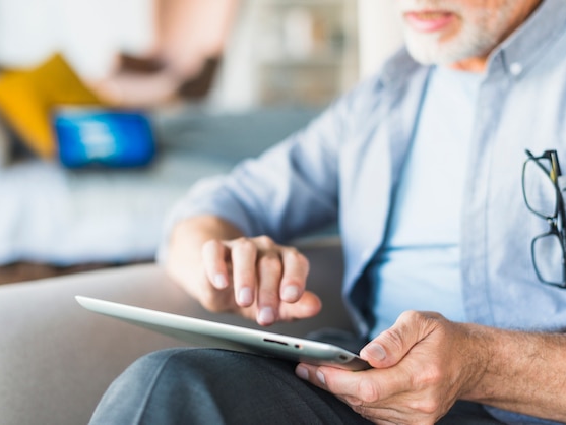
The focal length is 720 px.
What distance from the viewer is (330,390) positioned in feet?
2.16

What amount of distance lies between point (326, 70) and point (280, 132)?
3.21 meters

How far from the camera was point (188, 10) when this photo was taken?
5044 mm

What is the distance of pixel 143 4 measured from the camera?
510cm

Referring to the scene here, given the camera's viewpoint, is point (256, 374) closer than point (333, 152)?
Yes

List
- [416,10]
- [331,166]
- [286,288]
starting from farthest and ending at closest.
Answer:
[331,166] > [416,10] > [286,288]

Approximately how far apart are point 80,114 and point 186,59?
8.56 feet

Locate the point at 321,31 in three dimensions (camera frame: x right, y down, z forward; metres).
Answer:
(0.29, -1.37, 5.40)

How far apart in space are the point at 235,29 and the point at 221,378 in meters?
4.98

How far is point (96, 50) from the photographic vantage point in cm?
501

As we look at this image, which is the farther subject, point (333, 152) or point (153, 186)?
point (153, 186)

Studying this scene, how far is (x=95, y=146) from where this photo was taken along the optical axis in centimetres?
221

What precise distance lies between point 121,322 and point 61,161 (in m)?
1.38

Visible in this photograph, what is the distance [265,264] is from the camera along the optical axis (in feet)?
2.69

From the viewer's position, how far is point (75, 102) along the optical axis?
2.58 m

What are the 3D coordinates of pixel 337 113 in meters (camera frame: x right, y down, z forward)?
(0.09, -0.16, 1.19)

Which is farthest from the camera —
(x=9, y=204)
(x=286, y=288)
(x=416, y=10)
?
(x=9, y=204)

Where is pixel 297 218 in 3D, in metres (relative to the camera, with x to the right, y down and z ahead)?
(0.02, 0.01, 1.19)

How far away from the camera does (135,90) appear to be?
13.9 feet

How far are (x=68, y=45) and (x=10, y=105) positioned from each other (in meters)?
2.76

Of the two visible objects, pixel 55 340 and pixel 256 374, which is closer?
pixel 256 374

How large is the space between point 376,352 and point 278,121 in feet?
7.07

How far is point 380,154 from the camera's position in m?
1.07
